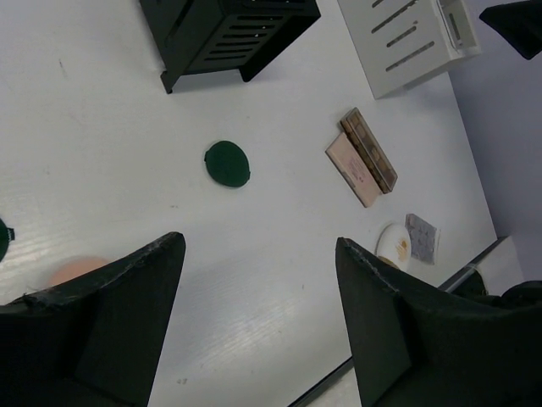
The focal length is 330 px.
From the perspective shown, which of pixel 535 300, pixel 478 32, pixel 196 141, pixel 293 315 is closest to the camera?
pixel 196 141

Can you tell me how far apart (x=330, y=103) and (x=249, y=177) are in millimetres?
189

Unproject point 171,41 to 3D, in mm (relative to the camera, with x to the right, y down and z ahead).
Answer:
(-90, -149, 299)

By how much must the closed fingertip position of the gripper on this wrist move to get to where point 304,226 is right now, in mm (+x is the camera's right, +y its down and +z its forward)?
(47, 8, 262)

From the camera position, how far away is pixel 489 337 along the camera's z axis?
46 mm

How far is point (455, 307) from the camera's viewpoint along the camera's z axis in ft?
0.23

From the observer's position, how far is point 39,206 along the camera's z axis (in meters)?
0.26

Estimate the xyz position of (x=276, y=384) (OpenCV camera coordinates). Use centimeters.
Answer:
(0.6, 19.0, 35.4)

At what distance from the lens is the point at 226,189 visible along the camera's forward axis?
35.8cm

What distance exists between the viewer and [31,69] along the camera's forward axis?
0.895 feet

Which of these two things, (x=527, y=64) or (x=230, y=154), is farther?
(x=527, y=64)

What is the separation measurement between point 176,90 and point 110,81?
64 millimetres

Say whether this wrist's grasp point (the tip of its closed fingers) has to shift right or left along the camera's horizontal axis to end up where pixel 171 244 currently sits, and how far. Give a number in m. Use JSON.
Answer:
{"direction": "left", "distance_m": 0.035}

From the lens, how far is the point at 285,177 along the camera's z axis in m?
0.41

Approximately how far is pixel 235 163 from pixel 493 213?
2.205 ft

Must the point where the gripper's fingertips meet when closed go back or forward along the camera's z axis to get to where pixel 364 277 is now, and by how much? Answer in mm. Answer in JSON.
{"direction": "back", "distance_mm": 46}

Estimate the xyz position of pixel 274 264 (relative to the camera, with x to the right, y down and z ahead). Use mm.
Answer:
(4, 66, 377)

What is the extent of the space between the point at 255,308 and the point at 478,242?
53.5cm

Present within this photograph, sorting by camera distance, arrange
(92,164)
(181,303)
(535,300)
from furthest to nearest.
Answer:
(535,300)
(181,303)
(92,164)

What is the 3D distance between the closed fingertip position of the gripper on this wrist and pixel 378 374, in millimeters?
75

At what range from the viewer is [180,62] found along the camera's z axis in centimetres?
30.0

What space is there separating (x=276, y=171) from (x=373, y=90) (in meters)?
0.26

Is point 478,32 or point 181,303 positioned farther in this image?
point 478,32

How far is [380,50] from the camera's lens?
50.3 centimetres

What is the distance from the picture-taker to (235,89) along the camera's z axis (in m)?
0.39

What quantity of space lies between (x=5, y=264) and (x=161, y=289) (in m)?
0.20

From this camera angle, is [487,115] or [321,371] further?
[487,115]
